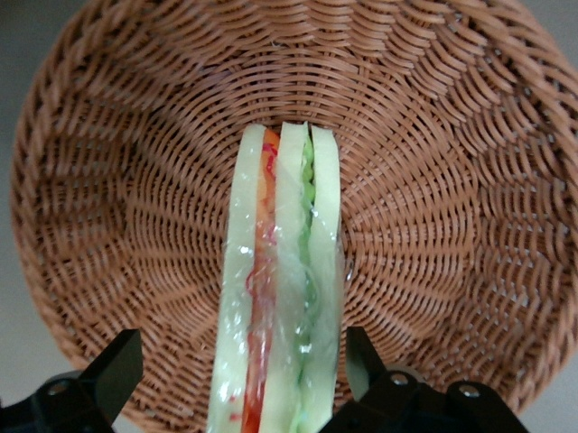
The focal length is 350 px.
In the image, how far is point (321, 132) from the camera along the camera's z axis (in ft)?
0.618

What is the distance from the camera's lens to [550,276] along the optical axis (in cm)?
17.5

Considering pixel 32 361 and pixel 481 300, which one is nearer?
pixel 481 300

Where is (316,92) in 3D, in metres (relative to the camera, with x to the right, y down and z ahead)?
(0.014, -0.071, 0.193)

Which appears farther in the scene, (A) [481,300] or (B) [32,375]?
(B) [32,375]

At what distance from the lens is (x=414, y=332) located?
0.745 feet

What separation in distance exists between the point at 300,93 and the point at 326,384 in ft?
0.490

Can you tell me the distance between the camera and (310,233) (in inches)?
6.41

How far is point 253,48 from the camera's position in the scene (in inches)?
7.09

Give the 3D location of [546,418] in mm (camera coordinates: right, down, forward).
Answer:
(181, 140, 248)

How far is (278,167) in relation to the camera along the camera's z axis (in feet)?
0.551

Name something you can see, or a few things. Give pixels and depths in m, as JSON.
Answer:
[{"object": "sandwich", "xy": [284, 288], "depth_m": 0.156}, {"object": "basket", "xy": [135, 179], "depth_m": 0.210}]

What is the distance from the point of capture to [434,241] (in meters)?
0.210

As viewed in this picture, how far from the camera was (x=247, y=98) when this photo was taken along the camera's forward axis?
0.195 metres

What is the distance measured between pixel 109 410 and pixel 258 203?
0.097 m

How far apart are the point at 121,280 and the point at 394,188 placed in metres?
0.180

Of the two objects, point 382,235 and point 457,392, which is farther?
point 382,235

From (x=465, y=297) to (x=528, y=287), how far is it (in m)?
0.036
